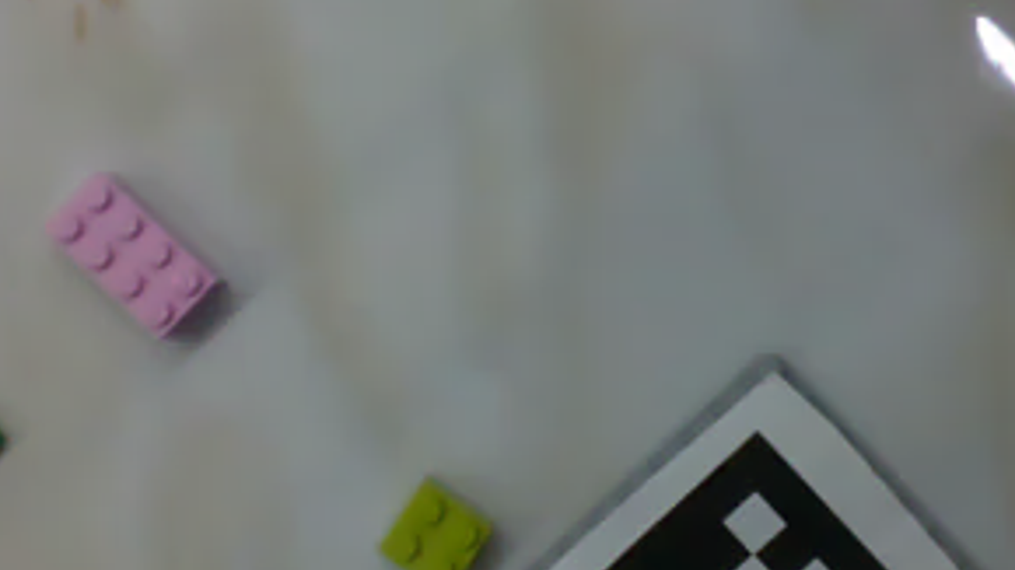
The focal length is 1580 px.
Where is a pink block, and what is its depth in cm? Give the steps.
Pixel: (103, 229)
Edges: (75, 200), (189, 309)
Size in pixels = √((189 − 75)² + (309 − 200)²) = 158 px
True size ≈ 3.0 cm
Distance = focal length × true size ÷ size in pixels = 1580 × 3.0 ÷ 158 = 30.0 cm
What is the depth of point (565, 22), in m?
0.310
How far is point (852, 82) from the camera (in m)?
0.307
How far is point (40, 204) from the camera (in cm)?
31.1
